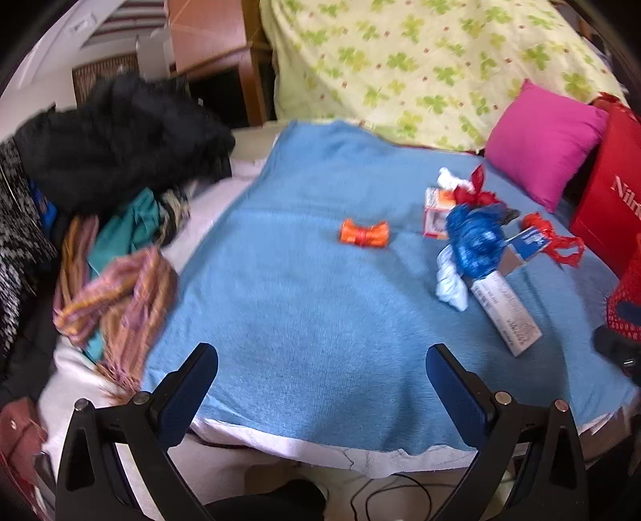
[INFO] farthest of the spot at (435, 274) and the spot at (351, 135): spot at (351, 135)
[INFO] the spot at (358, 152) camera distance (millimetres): 615
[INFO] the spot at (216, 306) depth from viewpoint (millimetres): 295
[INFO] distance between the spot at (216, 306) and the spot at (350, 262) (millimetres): 184
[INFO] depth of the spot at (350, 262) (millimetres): 320
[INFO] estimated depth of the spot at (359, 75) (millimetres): 741
